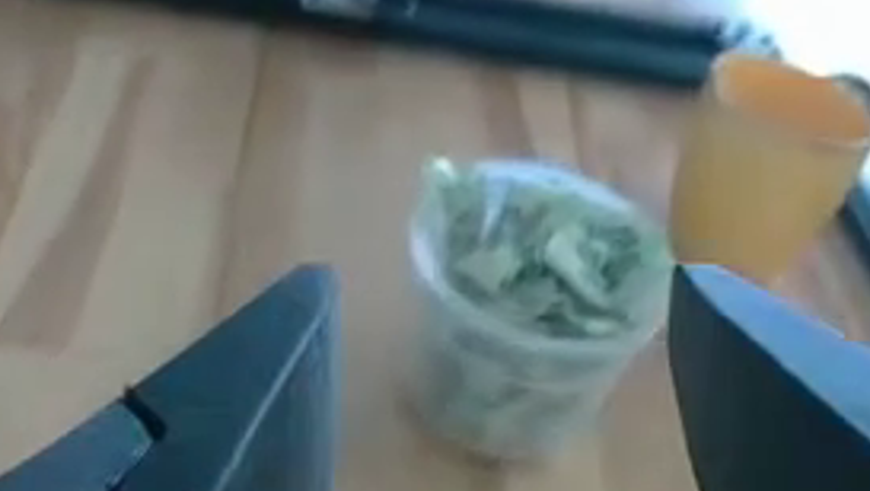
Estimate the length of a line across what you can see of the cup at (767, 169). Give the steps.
Physical span: about 8.2 cm
Endpoints: (680, 146), (846, 191)
Span in pixels = sqrt((846 - 680)^2 + (191 - 146)^2) = 172 px
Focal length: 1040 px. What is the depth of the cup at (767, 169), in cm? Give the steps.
Distance = focal length * physical span / span in pixels = 1040 * 8.2 / 172 = 49.6 cm
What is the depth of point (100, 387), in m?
0.407
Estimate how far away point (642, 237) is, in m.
0.414
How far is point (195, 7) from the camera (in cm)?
64.5
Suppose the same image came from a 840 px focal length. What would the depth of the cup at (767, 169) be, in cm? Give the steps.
Distance = focal length * physical span / span in pixels = 840 * 8.2 / 172 = 40.0 cm
